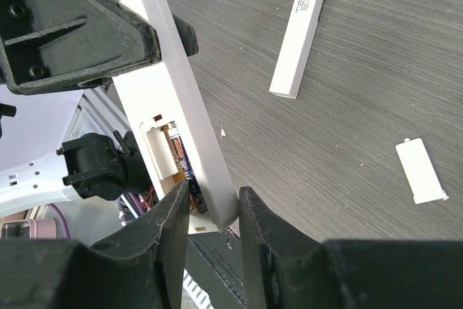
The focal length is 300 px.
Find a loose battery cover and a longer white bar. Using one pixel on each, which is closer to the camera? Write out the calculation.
Loose battery cover: pixel (421, 171), depth ≈ 29.4 cm
Longer white bar: pixel (300, 41), depth ≈ 35.9 cm
Compare the depths: 29.4 < 35.9
Closer to the camera: loose battery cover
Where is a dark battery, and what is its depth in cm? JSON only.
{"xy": [183, 159], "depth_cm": 14.1}
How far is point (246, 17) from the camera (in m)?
0.44
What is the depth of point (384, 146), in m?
0.32
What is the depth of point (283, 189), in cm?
38.0
